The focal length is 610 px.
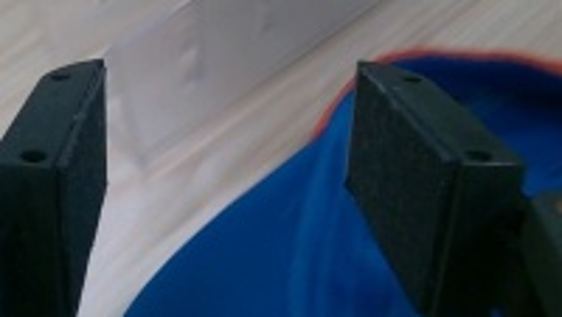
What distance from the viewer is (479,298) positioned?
8.8cm

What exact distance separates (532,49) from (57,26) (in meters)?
0.205

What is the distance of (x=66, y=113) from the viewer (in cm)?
8.8

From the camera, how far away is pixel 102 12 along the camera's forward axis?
25.5cm

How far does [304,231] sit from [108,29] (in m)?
0.135

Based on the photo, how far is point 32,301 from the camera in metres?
0.081

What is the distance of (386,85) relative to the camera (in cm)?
10.1

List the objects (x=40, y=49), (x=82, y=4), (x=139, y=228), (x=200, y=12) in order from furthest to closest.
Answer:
(x=40, y=49)
(x=82, y=4)
(x=139, y=228)
(x=200, y=12)

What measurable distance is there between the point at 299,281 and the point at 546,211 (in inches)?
4.88

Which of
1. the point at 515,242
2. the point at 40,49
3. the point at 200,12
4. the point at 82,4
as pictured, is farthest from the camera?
the point at 40,49

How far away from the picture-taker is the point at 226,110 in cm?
25.5

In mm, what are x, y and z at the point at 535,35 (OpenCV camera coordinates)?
(111, -55, 285)

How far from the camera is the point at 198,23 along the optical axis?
0.672 ft

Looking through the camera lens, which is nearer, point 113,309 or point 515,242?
point 515,242

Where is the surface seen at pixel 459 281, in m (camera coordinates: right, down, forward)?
(0.023, 0.016, 0.087)

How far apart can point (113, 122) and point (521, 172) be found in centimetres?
19.6

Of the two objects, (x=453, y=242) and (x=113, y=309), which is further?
(x=113, y=309)

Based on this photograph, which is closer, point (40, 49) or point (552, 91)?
point (552, 91)

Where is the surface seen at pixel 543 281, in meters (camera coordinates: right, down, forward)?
(0.028, 0.013, 0.072)

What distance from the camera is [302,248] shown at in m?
0.195

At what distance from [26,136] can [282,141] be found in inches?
6.71

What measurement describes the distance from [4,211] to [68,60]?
19.8 cm

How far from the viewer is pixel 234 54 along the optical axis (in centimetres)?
23.3
